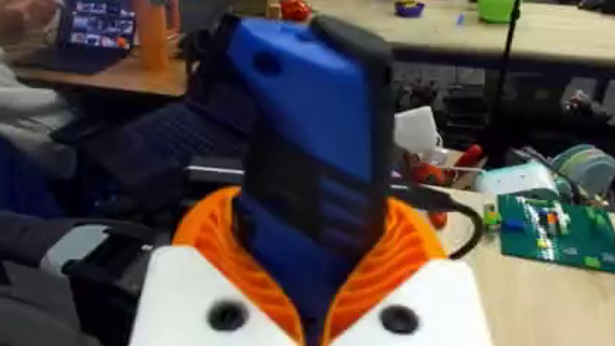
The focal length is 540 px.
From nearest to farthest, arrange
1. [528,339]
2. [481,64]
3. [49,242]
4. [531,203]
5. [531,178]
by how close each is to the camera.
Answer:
[49,242]
[528,339]
[531,203]
[531,178]
[481,64]

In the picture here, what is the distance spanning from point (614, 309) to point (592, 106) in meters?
2.038

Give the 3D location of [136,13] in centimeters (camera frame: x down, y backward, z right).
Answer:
(-50.3, -168.8, -54.2)

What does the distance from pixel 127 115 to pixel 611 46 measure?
70.54 inches

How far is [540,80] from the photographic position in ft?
8.443

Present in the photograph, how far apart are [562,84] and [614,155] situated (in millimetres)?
640

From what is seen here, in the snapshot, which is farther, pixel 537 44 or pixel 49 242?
pixel 537 44

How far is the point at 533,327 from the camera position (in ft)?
2.023

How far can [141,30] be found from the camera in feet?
5.576

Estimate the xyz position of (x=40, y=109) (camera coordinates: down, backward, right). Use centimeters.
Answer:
(-17.0, -142.7, -71.7)

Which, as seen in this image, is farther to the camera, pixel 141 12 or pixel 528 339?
pixel 141 12

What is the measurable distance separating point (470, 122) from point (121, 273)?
2.508 m

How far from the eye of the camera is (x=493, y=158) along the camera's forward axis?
2334mm

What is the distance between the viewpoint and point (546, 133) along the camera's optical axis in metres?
2.158

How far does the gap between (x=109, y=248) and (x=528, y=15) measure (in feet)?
8.267

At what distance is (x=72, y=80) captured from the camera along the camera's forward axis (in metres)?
1.595

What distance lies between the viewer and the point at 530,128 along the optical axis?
2199 mm

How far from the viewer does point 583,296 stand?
665 millimetres

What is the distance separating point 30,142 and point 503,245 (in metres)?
1.207

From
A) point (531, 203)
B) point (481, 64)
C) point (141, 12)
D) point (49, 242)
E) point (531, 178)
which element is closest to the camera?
point (49, 242)

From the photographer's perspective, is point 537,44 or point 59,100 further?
point 537,44

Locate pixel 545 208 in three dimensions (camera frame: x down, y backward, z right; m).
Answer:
(0.054, -0.827, 0.361)

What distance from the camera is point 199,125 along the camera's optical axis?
1.064 metres
